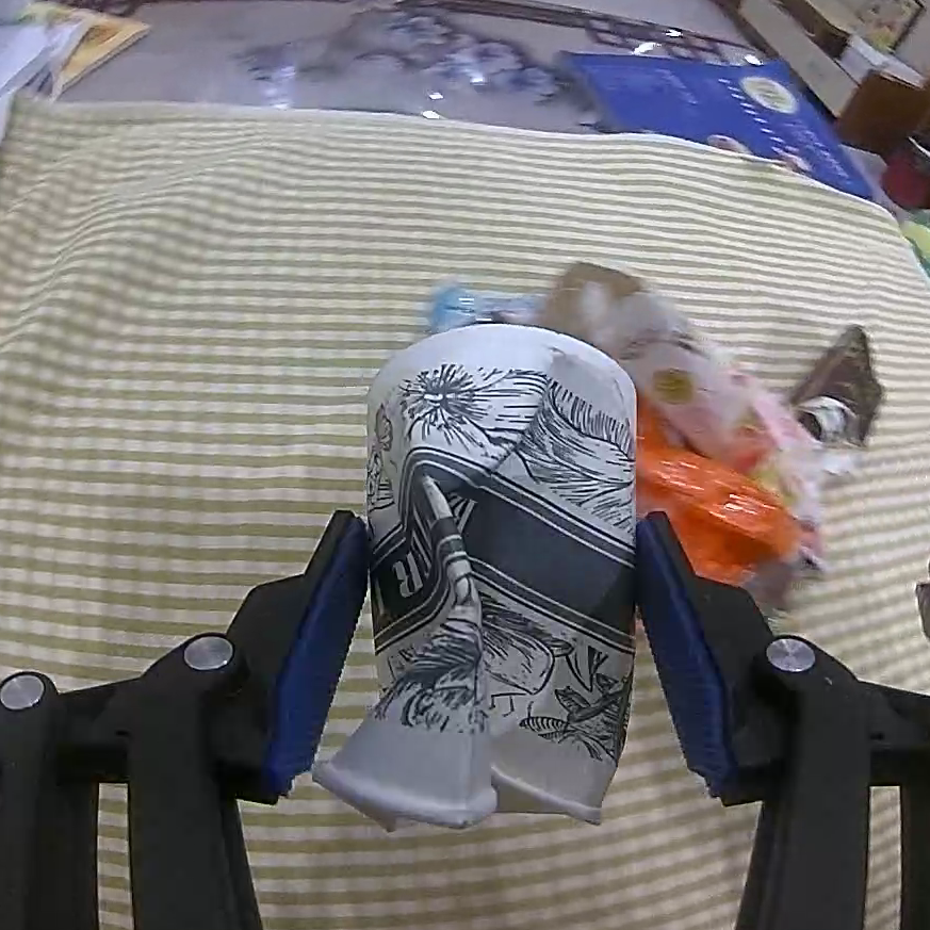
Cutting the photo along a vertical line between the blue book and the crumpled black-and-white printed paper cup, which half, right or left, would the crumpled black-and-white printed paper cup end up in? left
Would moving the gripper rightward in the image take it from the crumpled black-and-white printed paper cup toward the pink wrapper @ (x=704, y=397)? yes
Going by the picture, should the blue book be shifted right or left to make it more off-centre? right
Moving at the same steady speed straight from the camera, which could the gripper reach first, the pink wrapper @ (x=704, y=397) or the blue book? the pink wrapper
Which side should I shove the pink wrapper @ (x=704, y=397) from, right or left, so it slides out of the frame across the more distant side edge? right
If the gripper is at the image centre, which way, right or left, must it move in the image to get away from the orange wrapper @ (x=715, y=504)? left
